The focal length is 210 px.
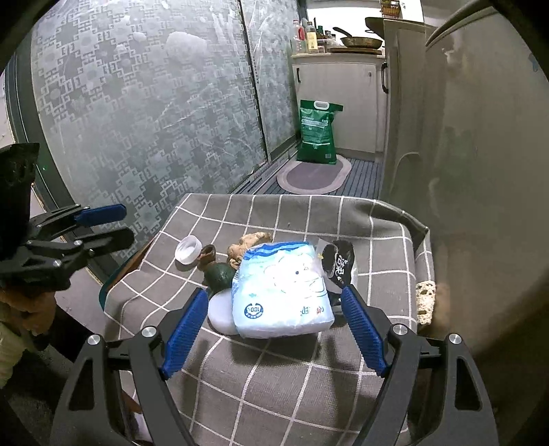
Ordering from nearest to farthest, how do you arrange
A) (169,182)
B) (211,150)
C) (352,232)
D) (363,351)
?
(363,351)
(352,232)
(169,182)
(211,150)

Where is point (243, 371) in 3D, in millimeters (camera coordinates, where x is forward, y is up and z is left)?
(108, -86, 19)

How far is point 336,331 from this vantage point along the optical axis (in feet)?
0.42

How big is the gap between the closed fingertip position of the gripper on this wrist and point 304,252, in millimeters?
35

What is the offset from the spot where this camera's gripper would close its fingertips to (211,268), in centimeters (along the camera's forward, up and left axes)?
(3.7, 0.6, 5.2)

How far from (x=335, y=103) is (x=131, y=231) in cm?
135.1

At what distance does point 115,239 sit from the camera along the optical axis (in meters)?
0.13

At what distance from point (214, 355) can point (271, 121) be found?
1240 millimetres

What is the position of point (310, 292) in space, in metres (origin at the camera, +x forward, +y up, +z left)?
(0.119, -0.036, -0.021)

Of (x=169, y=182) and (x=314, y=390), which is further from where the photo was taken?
(x=169, y=182)

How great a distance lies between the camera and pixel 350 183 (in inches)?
43.09

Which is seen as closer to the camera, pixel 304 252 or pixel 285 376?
pixel 285 376

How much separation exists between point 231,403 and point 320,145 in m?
1.33

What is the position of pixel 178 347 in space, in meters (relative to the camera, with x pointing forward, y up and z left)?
(0.070, -0.048, 0.039)

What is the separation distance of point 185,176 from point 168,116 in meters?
0.22

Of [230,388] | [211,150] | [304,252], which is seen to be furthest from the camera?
[211,150]

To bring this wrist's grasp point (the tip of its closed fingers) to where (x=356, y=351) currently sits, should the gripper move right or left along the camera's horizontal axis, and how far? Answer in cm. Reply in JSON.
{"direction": "right", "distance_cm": 5.2}

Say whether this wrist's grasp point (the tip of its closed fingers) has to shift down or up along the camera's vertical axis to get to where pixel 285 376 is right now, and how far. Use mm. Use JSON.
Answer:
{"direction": "down", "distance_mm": 51}

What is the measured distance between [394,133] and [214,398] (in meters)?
0.53

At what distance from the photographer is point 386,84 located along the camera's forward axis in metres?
0.60

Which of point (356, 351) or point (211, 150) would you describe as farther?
point (211, 150)

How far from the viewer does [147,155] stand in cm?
51.0

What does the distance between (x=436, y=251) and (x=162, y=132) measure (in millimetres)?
699

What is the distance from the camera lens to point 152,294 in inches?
6.63

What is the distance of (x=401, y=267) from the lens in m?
0.15

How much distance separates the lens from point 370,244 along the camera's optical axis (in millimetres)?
179

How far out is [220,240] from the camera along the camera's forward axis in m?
0.22
